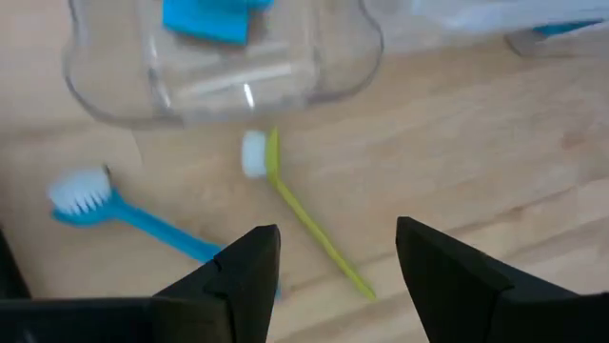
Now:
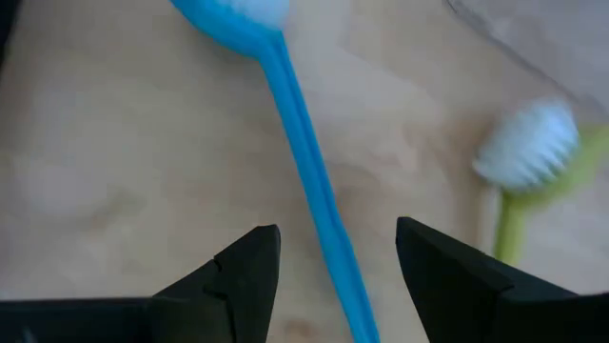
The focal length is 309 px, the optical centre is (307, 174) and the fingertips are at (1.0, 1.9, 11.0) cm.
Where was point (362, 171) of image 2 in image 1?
[202, 213]
